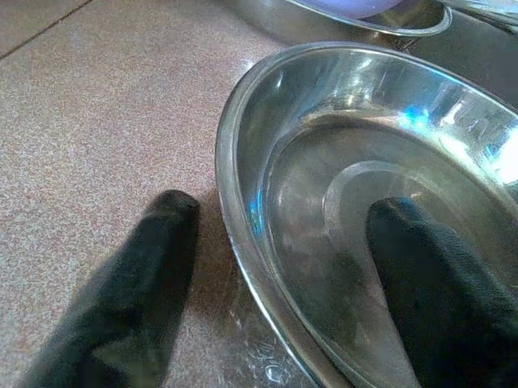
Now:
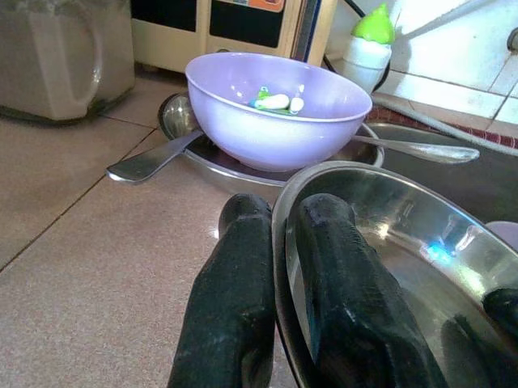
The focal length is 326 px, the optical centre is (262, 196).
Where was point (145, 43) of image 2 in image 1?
out of view
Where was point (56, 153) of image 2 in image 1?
out of view
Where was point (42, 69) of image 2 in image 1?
out of view
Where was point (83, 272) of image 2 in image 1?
[94, 86]
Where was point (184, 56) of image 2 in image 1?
out of view
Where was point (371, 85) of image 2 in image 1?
out of view
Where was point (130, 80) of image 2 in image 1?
out of view
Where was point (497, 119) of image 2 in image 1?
out of view
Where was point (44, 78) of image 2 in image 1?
out of view
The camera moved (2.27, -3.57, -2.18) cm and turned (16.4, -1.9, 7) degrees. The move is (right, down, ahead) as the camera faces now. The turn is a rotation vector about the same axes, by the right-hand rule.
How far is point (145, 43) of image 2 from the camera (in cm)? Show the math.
In image 1: out of view, so can't triangulate
Depth by eye ≈ 32.8 cm
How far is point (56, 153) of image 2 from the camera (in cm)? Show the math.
In image 1: out of view, so can't triangulate
Depth by eye ≈ 23.0 cm
